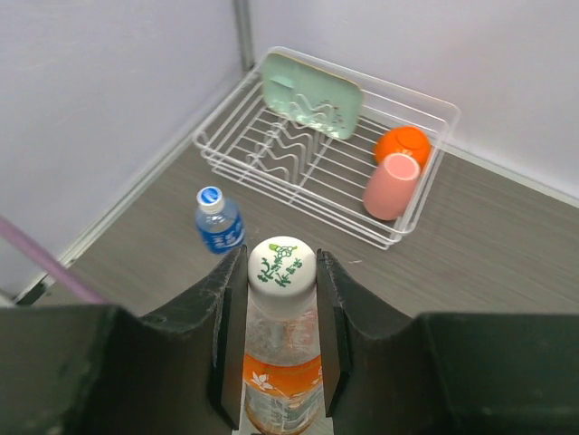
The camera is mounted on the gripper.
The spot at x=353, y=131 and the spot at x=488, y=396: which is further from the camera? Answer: The spot at x=353, y=131.
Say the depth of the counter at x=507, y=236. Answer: About 25.6 inches.
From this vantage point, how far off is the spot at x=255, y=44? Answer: About 34.2 inches.
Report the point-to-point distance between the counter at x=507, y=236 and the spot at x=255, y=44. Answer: About 27.7 inches.
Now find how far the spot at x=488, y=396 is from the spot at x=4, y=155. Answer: About 26.0 inches.
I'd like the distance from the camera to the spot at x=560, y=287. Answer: About 23.6 inches.
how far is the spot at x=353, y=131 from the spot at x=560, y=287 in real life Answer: About 18.1 inches.
